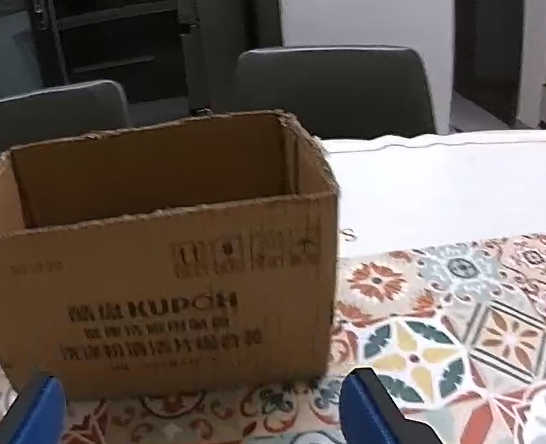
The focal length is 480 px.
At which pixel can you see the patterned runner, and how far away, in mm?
(544, 339), 345 mm

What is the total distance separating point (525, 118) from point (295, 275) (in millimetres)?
2963

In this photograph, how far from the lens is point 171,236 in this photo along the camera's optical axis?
24.6cm

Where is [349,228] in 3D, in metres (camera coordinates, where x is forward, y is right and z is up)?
(0.504, 0.081, -0.006)

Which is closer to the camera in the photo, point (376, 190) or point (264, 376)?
point (264, 376)

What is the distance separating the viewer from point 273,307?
28.4 centimetres

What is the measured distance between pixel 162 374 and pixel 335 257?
13.8 centimetres

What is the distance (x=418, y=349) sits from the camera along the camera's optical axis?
0.348m

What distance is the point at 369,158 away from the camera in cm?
65.6

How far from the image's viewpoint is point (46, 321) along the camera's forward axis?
0.264 metres

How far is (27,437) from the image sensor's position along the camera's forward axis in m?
0.082

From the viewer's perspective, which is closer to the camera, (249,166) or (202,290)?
(202,290)

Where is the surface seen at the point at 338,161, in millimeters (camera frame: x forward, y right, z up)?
(652, 90, 83)

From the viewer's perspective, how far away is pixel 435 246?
46.9 cm

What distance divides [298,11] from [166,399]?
1.304 meters

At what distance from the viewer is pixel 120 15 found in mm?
2935

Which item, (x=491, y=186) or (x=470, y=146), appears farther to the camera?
(x=470, y=146)

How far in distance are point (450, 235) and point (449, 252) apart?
34 mm
